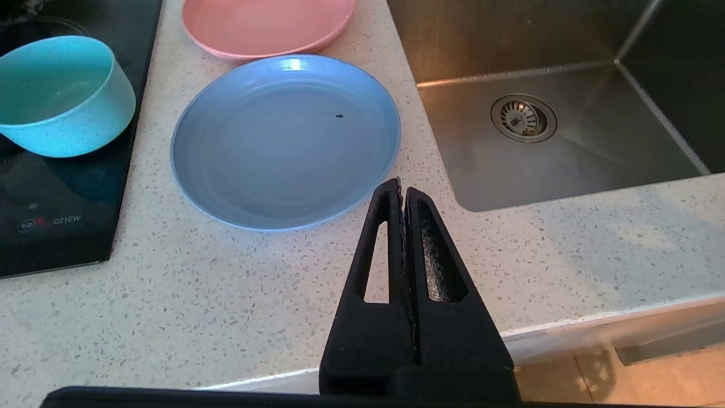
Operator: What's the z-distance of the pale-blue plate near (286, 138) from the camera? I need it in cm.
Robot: approximately 35.3 cm
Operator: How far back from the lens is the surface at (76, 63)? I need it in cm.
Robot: approximately 35.4 cm
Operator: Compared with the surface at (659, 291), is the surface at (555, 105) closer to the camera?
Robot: no
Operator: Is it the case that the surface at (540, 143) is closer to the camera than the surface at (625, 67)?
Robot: yes
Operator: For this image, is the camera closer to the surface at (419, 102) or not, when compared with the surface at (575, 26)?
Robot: yes
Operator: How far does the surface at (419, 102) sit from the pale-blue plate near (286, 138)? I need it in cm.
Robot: approximately 14.0 cm
